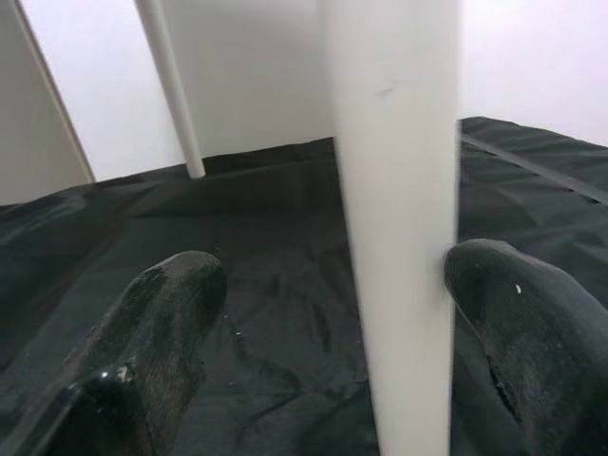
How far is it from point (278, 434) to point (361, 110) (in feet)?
0.533

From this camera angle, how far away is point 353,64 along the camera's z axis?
86 mm

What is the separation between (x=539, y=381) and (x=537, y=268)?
2.0cm

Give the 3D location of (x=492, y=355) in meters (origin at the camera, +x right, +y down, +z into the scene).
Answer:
(0.040, 0.028, 0.081)

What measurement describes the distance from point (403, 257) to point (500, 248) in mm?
24

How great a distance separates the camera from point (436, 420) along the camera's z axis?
0.440ft

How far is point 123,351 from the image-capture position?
0.198 ft

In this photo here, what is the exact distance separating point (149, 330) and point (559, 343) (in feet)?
0.220

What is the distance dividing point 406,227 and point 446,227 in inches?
0.51

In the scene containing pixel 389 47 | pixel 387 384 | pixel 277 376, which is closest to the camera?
pixel 389 47

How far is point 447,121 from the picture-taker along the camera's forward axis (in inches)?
3.63

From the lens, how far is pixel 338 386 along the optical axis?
20.6 cm

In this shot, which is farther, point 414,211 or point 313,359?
point 313,359

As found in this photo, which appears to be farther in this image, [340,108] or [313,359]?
[313,359]

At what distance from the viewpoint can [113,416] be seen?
5.9cm

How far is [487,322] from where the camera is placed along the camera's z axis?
83 mm

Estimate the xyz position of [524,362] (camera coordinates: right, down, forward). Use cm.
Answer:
(4.0, 2.5, 6.9)

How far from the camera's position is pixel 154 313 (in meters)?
0.068

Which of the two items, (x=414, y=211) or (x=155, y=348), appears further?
(x=414, y=211)

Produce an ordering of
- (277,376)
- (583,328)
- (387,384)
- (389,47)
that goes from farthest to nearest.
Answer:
(277,376), (387,384), (389,47), (583,328)

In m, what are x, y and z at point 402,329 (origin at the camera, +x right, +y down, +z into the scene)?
(0.028, 0.031, 0.111)

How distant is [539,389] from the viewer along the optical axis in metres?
0.065

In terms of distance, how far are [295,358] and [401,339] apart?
12.7 centimetres
